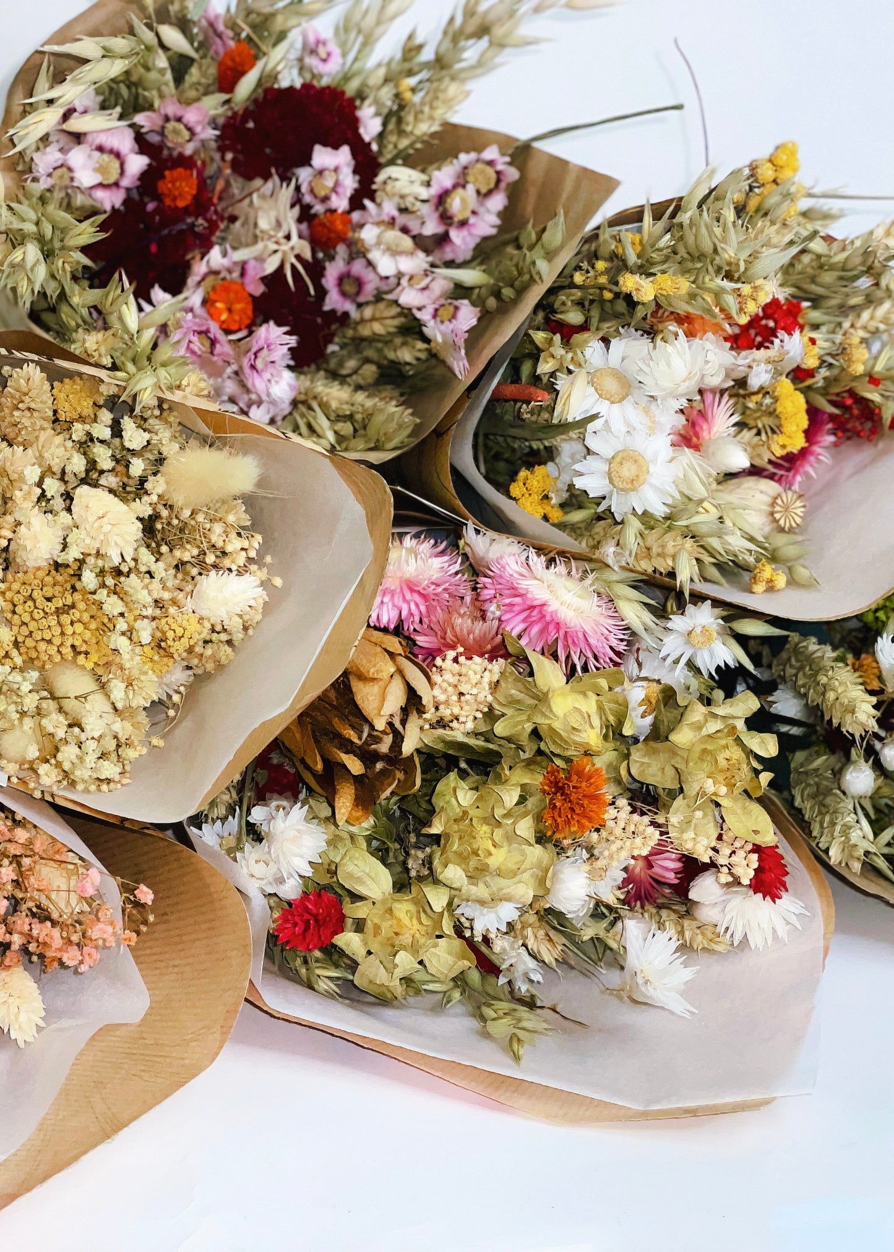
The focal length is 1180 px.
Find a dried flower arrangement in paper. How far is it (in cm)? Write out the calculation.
Position in the image: (512, 794)
Edge pixels: (197, 844), (773, 754)
Size in the image = sqrt((773 - 197)**2 + (844 - 754)**2) = 583 px
Actual size ~ 22.6 cm
Depth = focal length * actual size / size in the image = 1180 * 22.6 / 583 = 45.7 cm
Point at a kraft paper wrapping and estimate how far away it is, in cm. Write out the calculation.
Position in the image: (616, 1036)
Edge pixels: (250, 996), (816, 1025)
Size in the image = sqrt((816 - 250)**2 + (1025 - 996)**2) = 567 px
Actual size ~ 22.1 cm
Depth = focal length * actual size / size in the image = 1180 * 22.1 / 567 = 46.0 cm
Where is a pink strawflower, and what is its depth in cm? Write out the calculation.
Position in the image: (555, 609)
Edge pixels: (489, 567), (623, 652)
Size in the image = sqrt((623 - 489)**2 + (652 - 567)**2) = 159 px
Actual size ~ 6.1 cm
Depth = focal length * actual size / size in the image = 1180 * 6.1 / 159 = 45.3 cm
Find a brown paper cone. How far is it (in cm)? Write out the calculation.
Position in the image: (552, 1096)
Edge pixels: (262, 1010), (828, 950)
Size in the image = sqrt((828 - 262)**2 + (1010 - 950)**2) = 569 px
Actual size ~ 22.1 cm
Depth = focal length * actual size / size in the image = 1180 * 22.1 / 569 = 45.8 cm
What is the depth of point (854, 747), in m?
0.50
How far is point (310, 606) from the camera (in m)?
0.41
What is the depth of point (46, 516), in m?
0.39
